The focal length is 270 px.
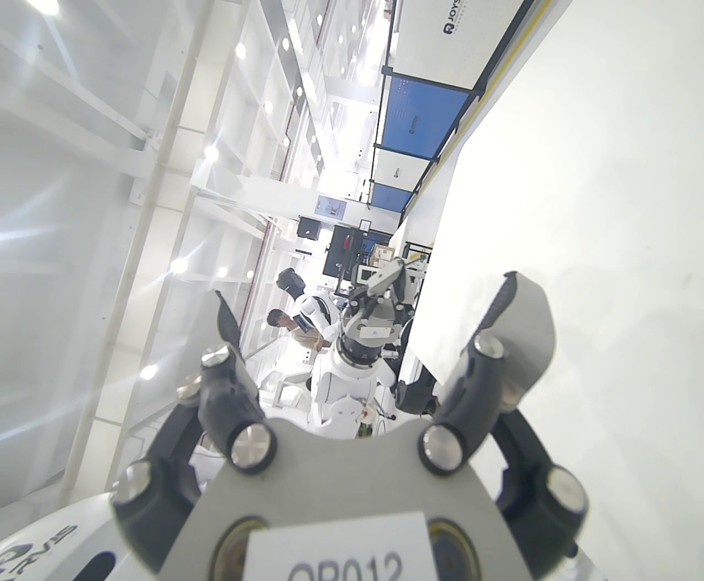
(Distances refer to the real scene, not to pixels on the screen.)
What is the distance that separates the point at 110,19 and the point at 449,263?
5141 millimetres

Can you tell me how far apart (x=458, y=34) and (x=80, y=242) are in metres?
4.92

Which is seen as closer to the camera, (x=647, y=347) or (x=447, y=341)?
(x=647, y=347)

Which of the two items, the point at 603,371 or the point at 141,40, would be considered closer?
the point at 603,371

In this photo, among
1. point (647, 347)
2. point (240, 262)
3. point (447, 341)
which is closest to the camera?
point (647, 347)

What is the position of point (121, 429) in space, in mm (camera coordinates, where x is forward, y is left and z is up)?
(3797, 3671, -2398)

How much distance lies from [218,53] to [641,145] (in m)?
6.14

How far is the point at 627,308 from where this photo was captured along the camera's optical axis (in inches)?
6.74

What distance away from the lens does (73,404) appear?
3.52 metres

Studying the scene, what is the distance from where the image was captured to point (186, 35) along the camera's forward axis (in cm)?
406.7

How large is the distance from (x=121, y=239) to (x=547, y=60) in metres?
5.18

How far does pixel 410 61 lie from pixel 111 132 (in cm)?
402.3

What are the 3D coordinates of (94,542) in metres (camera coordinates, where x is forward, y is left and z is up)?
(0.247, 0.272, -0.276)

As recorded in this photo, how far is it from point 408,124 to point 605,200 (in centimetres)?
367.6

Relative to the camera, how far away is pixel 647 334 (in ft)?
0.51

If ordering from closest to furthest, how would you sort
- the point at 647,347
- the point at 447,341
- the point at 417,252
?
the point at 647,347
the point at 447,341
the point at 417,252

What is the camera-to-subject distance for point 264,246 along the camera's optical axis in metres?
6.65

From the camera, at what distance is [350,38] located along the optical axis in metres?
5.50

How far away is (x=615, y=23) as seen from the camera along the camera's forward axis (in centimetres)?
23.9

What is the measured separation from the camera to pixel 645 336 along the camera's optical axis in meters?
0.16

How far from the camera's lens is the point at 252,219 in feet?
21.46

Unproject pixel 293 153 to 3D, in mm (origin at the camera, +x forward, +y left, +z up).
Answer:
(6552, 1650, 3271)
